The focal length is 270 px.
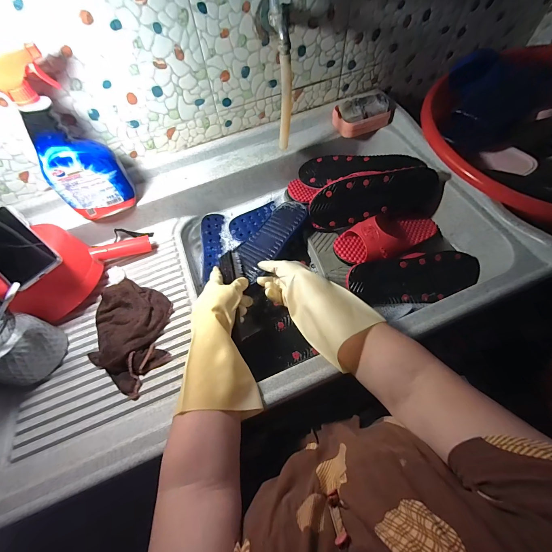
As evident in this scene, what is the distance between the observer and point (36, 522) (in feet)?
2.39

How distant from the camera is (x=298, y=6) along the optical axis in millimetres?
483

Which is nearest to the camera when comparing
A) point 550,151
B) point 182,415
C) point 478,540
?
point 478,540

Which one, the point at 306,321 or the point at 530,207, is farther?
the point at 530,207

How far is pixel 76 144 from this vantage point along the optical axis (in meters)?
0.47

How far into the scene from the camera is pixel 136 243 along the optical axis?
581mm

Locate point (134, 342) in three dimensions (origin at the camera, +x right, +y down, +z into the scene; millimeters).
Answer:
(-237, 112, 457)

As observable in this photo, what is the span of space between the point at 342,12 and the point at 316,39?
0.197 feet

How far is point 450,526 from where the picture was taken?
166mm

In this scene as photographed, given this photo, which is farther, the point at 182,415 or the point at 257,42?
the point at 257,42

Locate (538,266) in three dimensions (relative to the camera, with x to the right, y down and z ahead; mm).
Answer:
(431, -16, 447)

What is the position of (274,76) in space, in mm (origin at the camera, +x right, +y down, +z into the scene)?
(-3, -409, 559)

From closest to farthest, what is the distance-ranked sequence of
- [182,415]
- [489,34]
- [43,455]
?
1. [182,415]
2. [43,455]
3. [489,34]

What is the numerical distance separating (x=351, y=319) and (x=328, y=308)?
0.117 ft

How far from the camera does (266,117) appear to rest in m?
0.63

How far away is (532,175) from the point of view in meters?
0.51

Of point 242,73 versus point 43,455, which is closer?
point 43,455

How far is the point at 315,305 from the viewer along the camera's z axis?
15.63 inches

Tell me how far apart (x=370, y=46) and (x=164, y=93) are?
0.45m

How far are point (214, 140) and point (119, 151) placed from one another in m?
0.20

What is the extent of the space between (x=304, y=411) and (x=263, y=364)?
0.441 feet

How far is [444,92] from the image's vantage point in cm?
61.6

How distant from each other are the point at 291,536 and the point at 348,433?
0.12 metres
